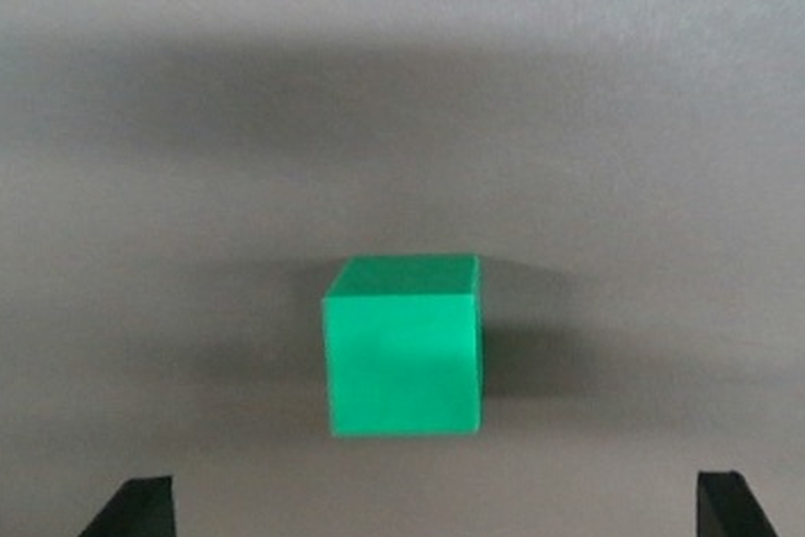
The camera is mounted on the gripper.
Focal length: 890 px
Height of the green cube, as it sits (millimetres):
35
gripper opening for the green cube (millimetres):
35
